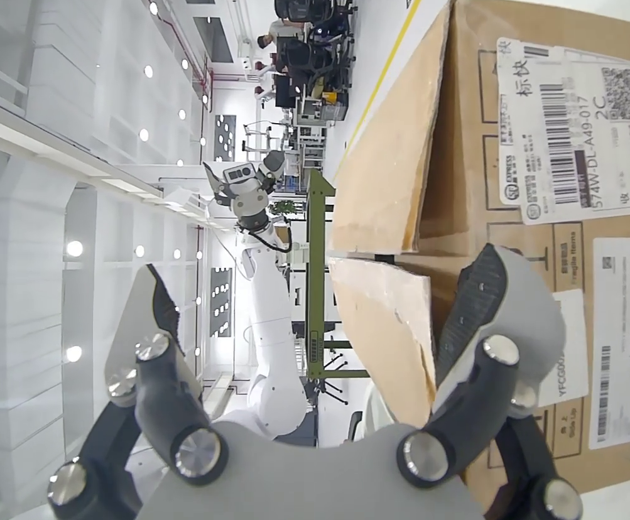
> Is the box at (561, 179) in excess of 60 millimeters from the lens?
Yep
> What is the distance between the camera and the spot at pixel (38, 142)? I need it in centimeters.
That's 367.5 centimeters.
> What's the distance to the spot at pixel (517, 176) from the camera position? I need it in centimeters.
12.0 centimeters or so.
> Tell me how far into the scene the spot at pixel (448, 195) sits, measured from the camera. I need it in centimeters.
Looks like 13.5 centimeters.
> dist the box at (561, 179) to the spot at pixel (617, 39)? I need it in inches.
The distance is about 3.2 inches.
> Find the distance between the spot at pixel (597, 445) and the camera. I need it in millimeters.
126 millimeters from the camera.
